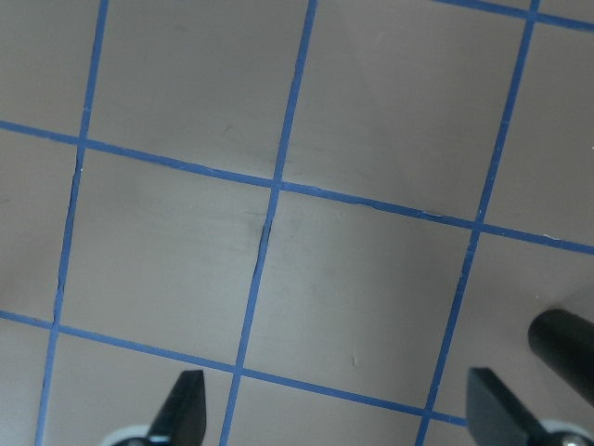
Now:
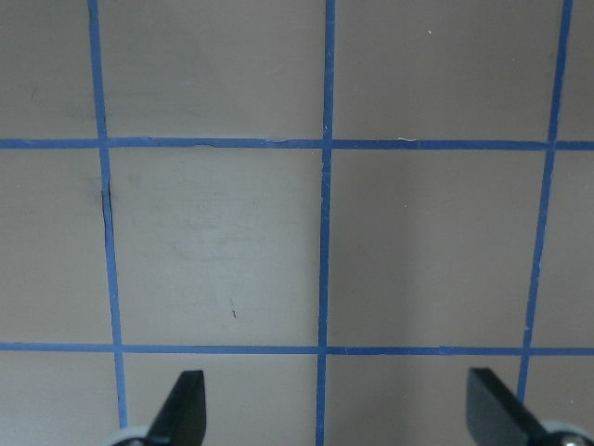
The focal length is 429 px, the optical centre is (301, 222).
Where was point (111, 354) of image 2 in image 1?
[230, 374]
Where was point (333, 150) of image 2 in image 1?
[482, 233]
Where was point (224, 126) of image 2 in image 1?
[387, 192]
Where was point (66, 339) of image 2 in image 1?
[193, 352]
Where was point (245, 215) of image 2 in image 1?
[387, 274]
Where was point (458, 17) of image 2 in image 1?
out of view
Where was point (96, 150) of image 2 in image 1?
[269, 189]
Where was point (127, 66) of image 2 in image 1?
[316, 123]
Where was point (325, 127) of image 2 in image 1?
[479, 211]
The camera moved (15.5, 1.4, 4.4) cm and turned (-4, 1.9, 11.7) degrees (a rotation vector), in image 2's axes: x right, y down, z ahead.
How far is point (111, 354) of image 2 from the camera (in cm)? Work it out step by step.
In image 1: (230, 374)
Lens distortion: small
Corrected for the turn = (230, 374) rotated by (4, -1.9, -11.7) degrees = (246, 354)
Disparity in x = 246 - 111 = 135 px
Pixels from centre = 246 - 301 = -55 px
Depth = (focal length * move right - pixels from centre * move ahead) / disparity = (429 * 15.5 - (-55) * 4.4) / 135 = (6649.5 - (-242)) / 135 = 6891.5 / 135 = 51.0 cm
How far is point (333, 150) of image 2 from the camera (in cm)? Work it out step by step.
In image 1: (482, 233)
Lens distortion: small
Corrected for the turn = (482, 233) rotated by (4, -1.9, -11.7) degrees = (462, 168)
Disparity in x = 462 - 333 = 129 px
Pixels from centre = 462 - 301 = 161 px
Depth = (focal length * move right - pixels from centre * move ahead) / disparity = (429 * 15.5 - 161 * 4.4) / 129 = (6649.5 - 708.4) / 129 = 5941.1 / 129 = 46.1 cm
